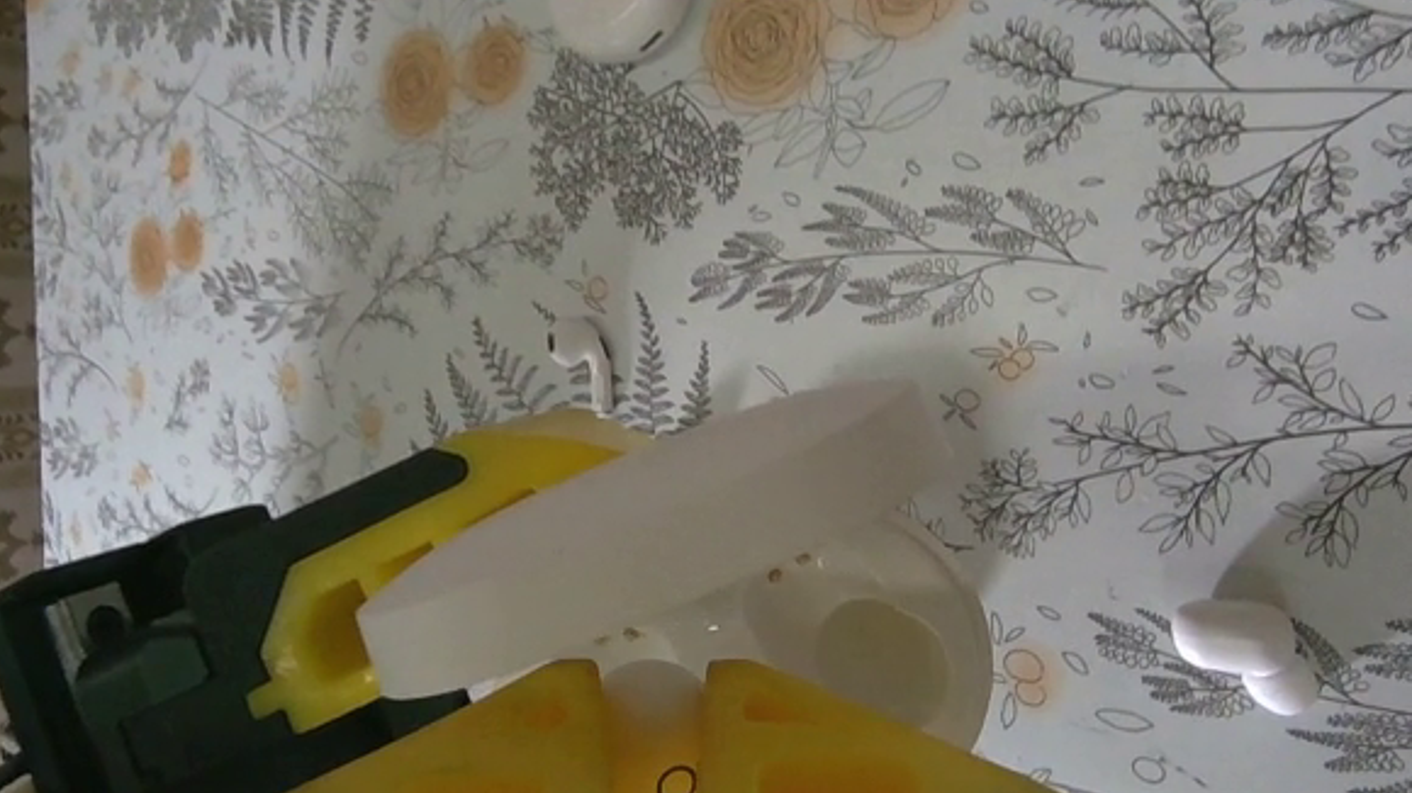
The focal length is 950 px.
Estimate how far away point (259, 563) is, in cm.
11.7
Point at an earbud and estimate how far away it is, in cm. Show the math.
Position in the image: (575, 346)
Edge pixels: (556, 321), (612, 391)
Span in the image = √((612 − 556)² + (391 − 321)²) = 90 px
Actual span ≈ 2.8 cm
Depth = focal length × actual span / span in the image = 950 × 2.8 / 90 = 29.6 cm
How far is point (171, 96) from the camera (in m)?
0.462
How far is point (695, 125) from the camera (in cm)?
27.7
